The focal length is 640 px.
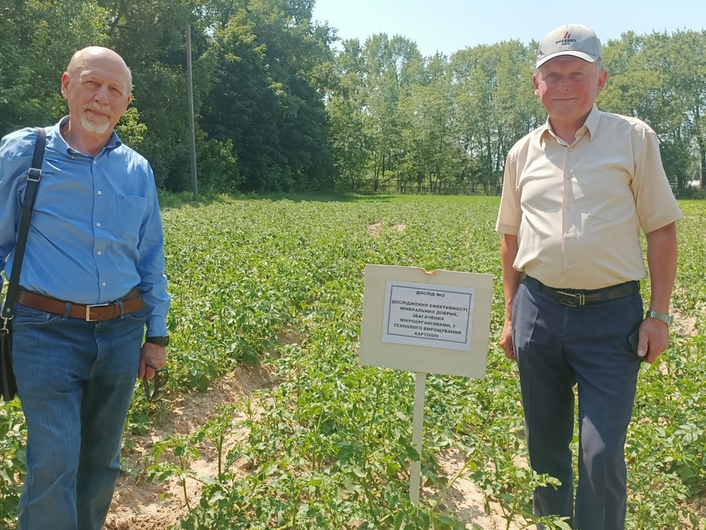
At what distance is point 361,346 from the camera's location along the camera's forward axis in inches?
122

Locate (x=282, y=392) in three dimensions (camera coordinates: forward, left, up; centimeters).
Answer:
(405, 45, -81)

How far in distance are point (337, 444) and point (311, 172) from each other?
163ft

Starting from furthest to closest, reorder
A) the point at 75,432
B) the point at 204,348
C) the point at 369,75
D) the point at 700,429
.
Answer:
the point at 369,75 → the point at 204,348 → the point at 700,429 → the point at 75,432

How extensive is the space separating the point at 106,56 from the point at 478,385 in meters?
3.23

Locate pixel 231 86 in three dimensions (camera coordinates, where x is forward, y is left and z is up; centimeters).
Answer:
(4368, 831, 1217)

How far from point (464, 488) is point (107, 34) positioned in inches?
1347

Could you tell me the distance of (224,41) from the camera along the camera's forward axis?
1651 inches

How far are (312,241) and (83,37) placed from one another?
63.8 ft

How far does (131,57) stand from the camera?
33.2m

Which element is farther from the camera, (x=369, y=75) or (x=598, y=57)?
(x=369, y=75)

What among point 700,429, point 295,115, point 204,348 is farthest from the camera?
point 295,115

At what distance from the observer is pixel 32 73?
2245 centimetres

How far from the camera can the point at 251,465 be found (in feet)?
13.5

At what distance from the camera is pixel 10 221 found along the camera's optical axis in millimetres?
2469

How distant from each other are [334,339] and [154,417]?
1749 mm

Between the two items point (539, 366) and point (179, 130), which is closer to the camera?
point (539, 366)

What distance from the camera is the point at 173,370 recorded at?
4929 millimetres

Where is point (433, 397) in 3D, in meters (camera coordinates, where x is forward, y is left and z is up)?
(4.22, -0.53, -0.88)

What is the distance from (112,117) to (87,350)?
37.6 inches

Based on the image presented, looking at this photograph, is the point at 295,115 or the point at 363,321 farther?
the point at 295,115

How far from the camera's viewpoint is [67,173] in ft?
8.31

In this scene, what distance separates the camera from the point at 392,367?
3.06 m
